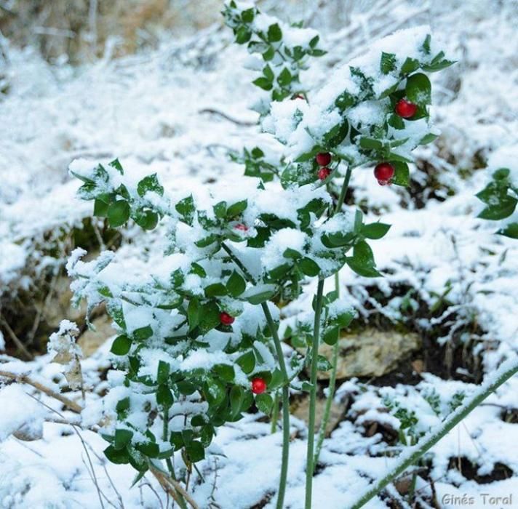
The image puts the fallen branch located at x=172, y=486 at a depth of 63 centimeters.
A straight line from the fallen branch located at x=172, y=486 to the plant stem located at x=335, y=345 would be 20 centimeters long.
The direct distance between point x=191, y=291 and the green leaf located at x=363, y=260 works out to 12 centimeters.
The plant stem located at x=335, y=345 has a depth from the camera of 74 centimeters.
The green leaf located at x=363, y=260 sits 55 centimeters from the camera.
Seen from the camera, point x=362, y=157 lies at a depth of 56 centimeters.
